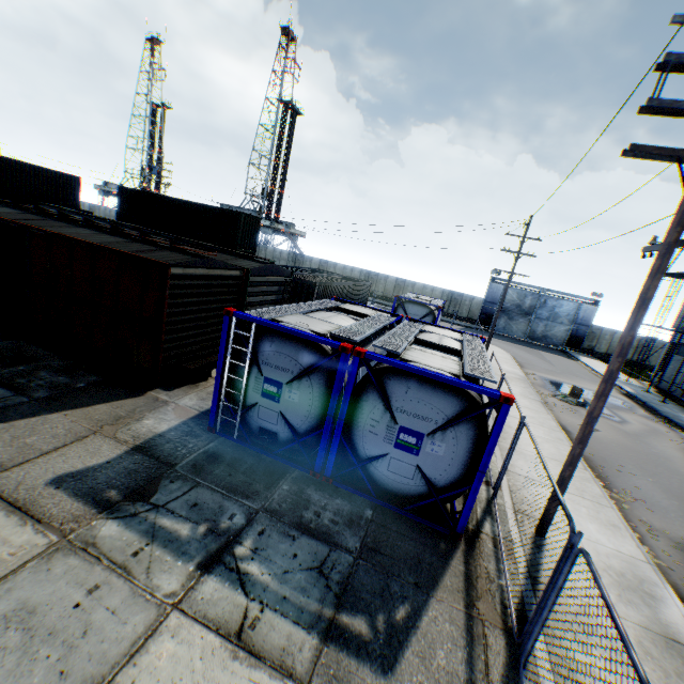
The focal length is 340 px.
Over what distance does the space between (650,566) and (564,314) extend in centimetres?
3799

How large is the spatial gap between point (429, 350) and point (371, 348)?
65.4 inches

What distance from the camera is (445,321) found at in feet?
133

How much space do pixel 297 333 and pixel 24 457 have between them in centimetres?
537

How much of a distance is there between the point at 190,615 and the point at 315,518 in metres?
2.45

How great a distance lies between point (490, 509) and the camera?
7734 mm

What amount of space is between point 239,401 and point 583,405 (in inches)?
722

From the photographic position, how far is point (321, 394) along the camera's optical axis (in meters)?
7.23

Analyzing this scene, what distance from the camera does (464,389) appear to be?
21.0 ft

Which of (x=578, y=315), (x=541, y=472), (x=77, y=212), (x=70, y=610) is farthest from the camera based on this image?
(x=578, y=315)

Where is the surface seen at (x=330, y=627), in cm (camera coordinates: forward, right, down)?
(454, -15, 379)

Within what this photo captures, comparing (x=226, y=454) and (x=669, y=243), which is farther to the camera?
(x=226, y=454)

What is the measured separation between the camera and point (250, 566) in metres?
5.11

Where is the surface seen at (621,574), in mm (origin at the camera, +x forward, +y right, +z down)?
(6691, 5468, 4548)

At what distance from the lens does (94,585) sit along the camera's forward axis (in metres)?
4.39

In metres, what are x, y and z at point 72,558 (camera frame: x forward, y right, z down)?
(4.65, -3.67, 2.94)

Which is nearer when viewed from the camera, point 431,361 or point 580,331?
point 431,361

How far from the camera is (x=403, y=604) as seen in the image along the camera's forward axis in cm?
508

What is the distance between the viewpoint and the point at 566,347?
3938cm

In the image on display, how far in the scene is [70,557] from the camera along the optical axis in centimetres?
466

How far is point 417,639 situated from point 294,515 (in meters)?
2.63

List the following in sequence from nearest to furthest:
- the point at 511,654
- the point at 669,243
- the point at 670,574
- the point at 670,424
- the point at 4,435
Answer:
the point at 511,654
the point at 669,243
the point at 4,435
the point at 670,574
the point at 670,424

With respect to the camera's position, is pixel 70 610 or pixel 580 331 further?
pixel 580 331
